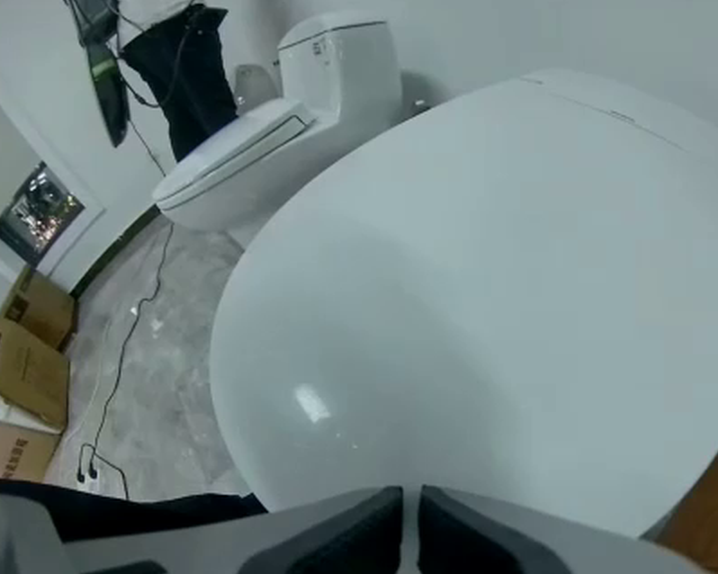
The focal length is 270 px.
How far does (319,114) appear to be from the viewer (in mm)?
723

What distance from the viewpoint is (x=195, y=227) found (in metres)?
0.719

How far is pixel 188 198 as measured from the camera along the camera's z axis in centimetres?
63.8

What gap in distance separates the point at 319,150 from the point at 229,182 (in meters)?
0.237

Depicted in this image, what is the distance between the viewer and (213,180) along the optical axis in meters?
0.630

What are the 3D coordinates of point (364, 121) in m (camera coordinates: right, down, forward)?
(0.002, -0.449, 0.720)

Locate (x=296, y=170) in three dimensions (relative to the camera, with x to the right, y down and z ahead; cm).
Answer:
(-16.8, -30.9, 72.7)

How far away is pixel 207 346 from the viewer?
868 millimetres

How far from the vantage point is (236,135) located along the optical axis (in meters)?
0.703

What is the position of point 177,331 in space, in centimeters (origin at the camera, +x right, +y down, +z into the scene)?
(-71.0, 14.0, 98.5)

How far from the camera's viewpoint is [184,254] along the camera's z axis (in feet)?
4.588

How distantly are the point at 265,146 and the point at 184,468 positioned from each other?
2.816 ft

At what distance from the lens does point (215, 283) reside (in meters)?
1.097

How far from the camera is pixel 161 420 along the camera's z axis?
2.425ft
